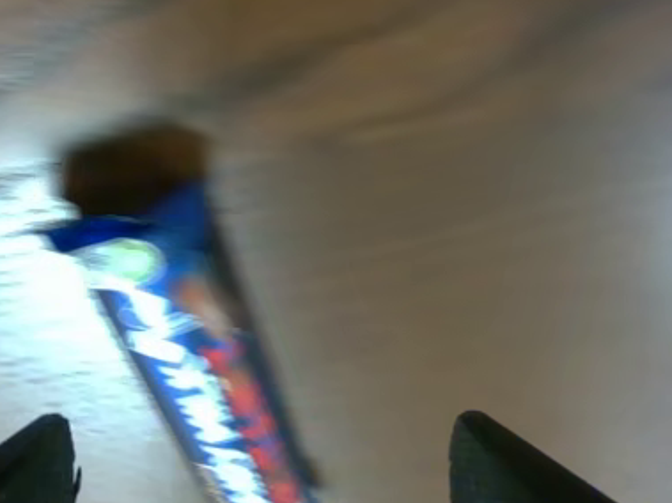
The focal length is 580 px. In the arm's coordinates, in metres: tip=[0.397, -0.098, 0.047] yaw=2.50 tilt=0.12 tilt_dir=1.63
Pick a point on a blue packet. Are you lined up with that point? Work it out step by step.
Blue packet: pixel (151, 255)
Going straight down, the gripper lands at: (238, 269)
Offset right in the picture ≈ -0.020 m
Offset up in the picture ≈ 0.011 m
Picture right, in the arm's axes = (cos(yaw), sin(yaw)) = (cos(2.50), sin(2.50)) = (-0.801, 0.598)
Picture up, in the arm's axes = (-sin(yaw), cos(yaw)) = (-0.598, -0.801)
Move = offset right · picture right + offset up · picture up = -0.020 · (-0.801, 0.598) + 0.011 · (-0.598, -0.801) = (0.009, -0.021) m
Target = tip + move = (0.397, -0.098) + (0.009, -0.021) = (0.406, -0.119) m
Distance to move = √(0.009² + (-0.021)²) = 0.023 m
Lined up (within 0.02 m)? 0.023 ≥ 0.02, so no
